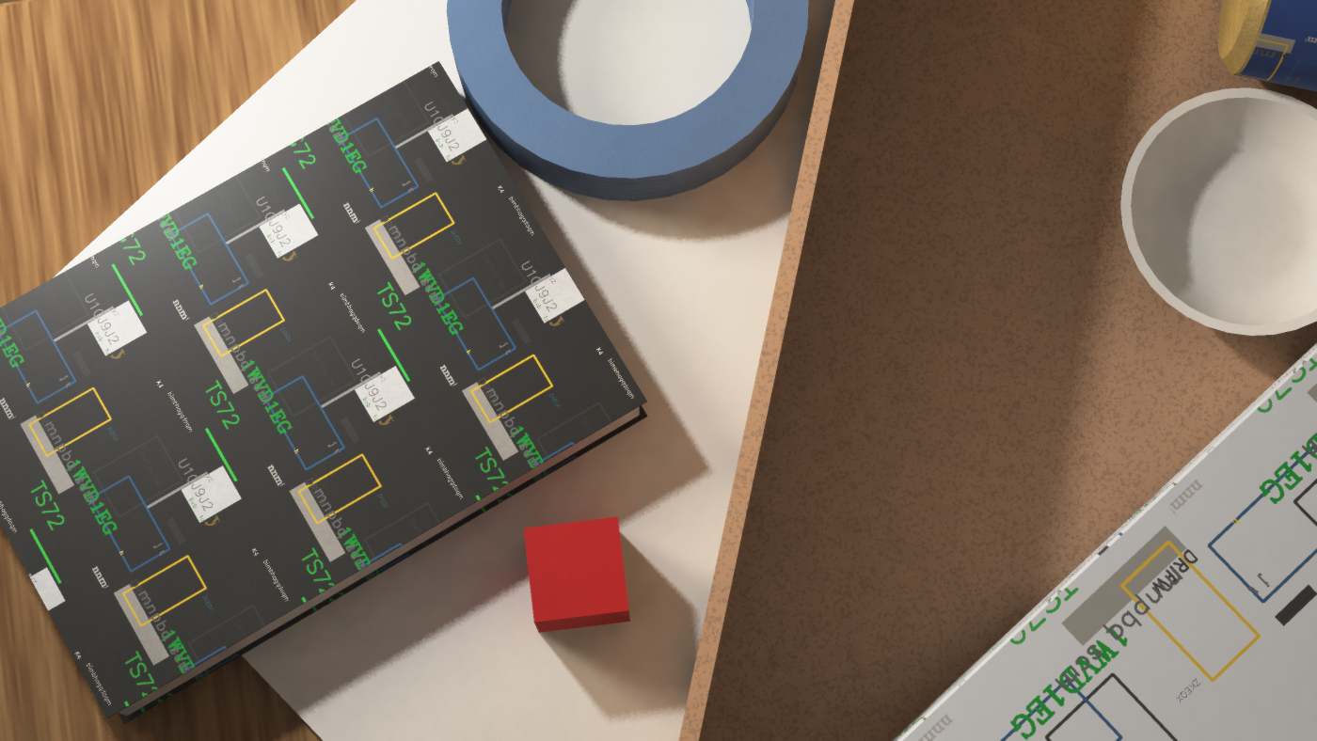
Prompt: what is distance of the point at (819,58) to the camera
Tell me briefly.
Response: 75cm, roughly.

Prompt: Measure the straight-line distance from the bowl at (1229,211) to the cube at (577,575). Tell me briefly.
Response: Straight line: 23cm.

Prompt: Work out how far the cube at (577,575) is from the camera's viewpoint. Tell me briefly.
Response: Maybe 69cm.

